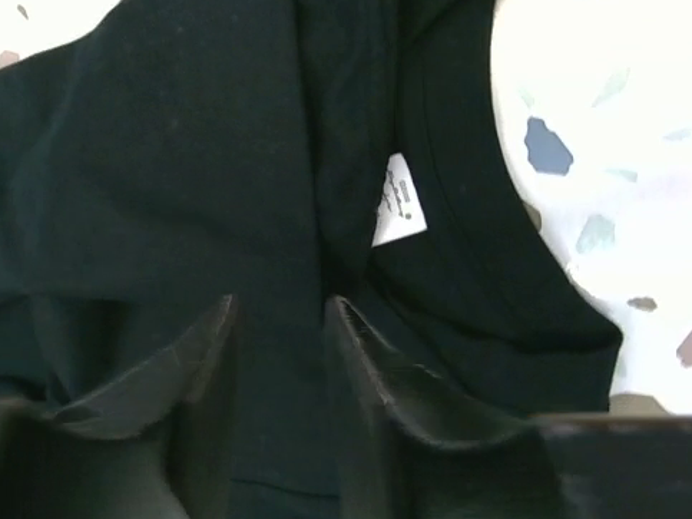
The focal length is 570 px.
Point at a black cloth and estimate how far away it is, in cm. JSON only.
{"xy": [186, 155], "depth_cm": 21.8}
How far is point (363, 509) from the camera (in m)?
0.10
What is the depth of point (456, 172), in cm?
19.8
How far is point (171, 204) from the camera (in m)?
0.23
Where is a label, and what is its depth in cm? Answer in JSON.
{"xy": [400, 218], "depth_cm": 21.2}
